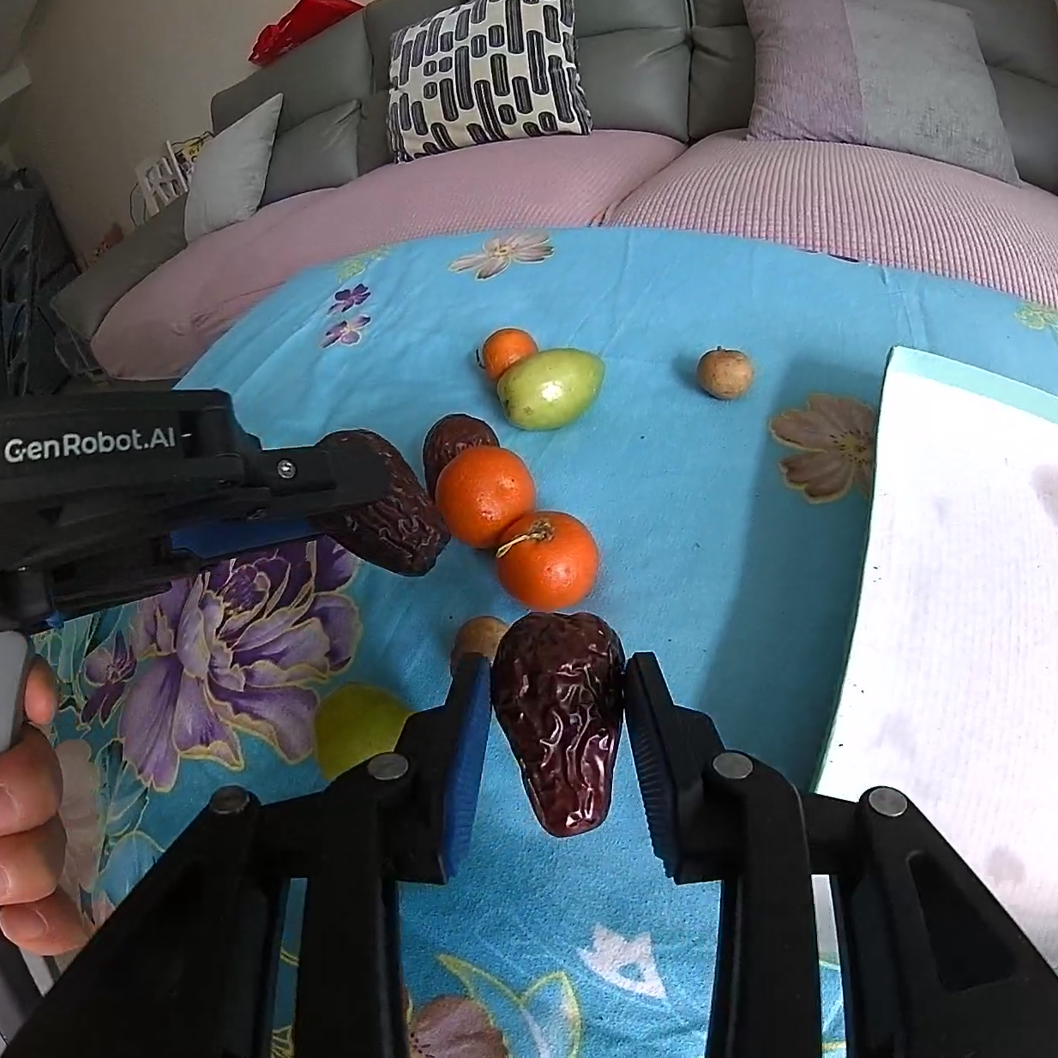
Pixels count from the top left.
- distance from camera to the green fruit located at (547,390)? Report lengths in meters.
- about 0.229 m
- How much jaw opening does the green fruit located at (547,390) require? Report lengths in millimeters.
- about 36 mm
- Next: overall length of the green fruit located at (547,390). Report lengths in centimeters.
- about 5.2 cm
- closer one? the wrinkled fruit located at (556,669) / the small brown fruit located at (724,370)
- the wrinkled fruit
